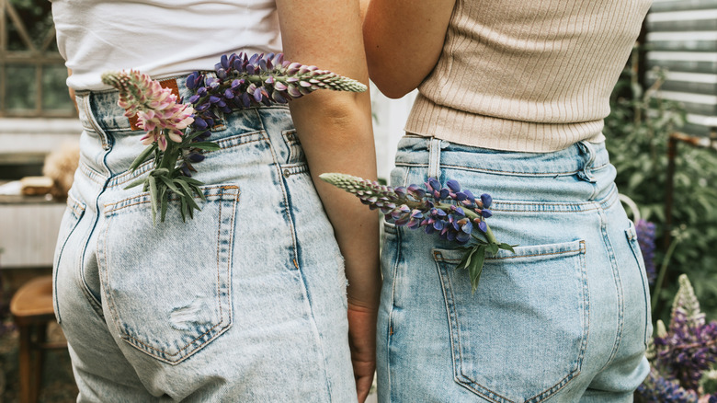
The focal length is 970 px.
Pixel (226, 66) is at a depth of 112.3 centimeters.
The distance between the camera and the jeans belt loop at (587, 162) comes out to 119.6 centimeters.
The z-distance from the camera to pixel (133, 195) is 110.5 centimeters.
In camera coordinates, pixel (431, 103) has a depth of 122.1 centimeters.
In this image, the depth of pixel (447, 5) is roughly 114.1 centimeters.
